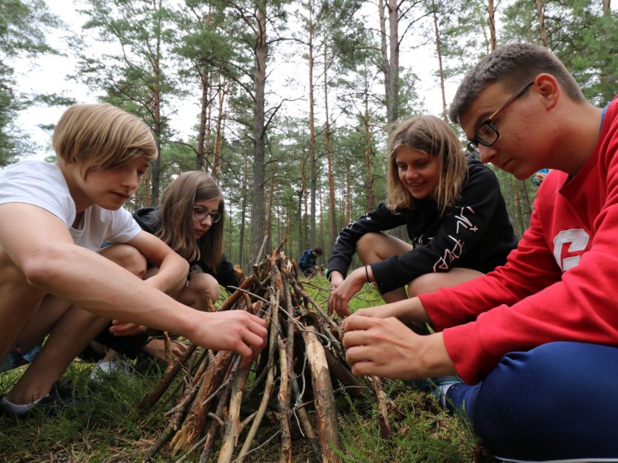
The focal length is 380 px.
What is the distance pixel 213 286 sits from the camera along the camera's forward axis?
309cm

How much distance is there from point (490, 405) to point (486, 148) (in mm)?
996

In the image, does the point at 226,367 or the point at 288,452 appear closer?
the point at 288,452

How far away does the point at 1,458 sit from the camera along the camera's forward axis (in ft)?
6.00

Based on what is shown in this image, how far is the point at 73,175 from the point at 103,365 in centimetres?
143

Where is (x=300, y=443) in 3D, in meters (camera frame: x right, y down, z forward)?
(-0.03, 0.92, 1.66)

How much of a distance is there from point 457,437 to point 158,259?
2.13 meters

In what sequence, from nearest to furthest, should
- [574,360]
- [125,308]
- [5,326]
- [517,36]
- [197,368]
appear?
[574,360]
[125,308]
[5,326]
[197,368]
[517,36]

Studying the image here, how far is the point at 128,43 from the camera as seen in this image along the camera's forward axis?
38.1 feet

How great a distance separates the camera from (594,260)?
3.01 ft

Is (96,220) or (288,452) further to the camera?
(96,220)

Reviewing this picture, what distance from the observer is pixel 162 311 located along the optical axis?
1.32 meters

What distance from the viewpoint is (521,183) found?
1639 centimetres

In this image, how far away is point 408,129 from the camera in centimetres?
269

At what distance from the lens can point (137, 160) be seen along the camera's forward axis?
6.54 feet

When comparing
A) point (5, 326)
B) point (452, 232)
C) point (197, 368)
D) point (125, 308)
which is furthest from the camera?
point (452, 232)

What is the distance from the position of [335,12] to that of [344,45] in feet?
3.48

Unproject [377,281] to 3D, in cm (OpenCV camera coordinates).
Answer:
(48, 34, 259)

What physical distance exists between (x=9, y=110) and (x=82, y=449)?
51.5 feet

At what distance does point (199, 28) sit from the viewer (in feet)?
33.1

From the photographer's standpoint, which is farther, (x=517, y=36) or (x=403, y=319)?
(x=517, y=36)

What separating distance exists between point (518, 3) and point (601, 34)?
98.4 inches

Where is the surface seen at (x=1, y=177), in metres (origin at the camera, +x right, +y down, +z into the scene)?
(-1.33, -0.24, 1.79)
